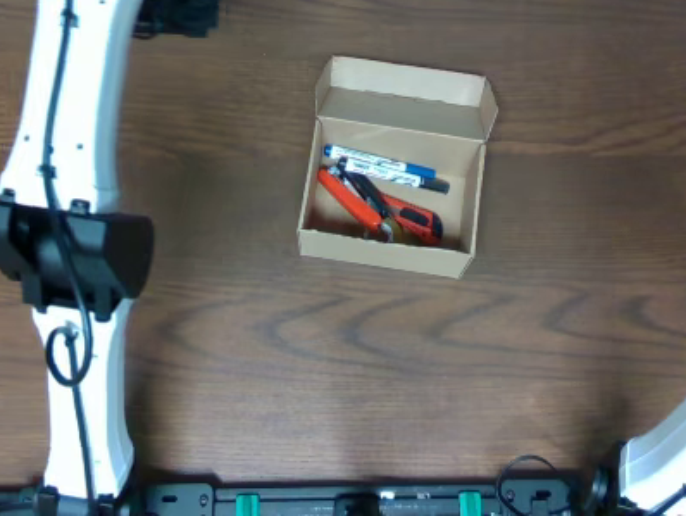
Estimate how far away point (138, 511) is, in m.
0.723
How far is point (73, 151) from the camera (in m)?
0.502
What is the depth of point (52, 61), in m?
0.500
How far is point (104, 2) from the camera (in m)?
0.500
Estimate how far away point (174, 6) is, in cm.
66.3
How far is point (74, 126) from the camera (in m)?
0.501
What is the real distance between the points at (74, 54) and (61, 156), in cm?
6.5
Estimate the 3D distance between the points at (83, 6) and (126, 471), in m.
0.416
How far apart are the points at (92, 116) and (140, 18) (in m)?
0.201
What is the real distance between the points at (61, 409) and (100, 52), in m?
0.294
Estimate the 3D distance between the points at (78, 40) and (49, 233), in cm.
14.5
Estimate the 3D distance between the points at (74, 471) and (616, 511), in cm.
46.3
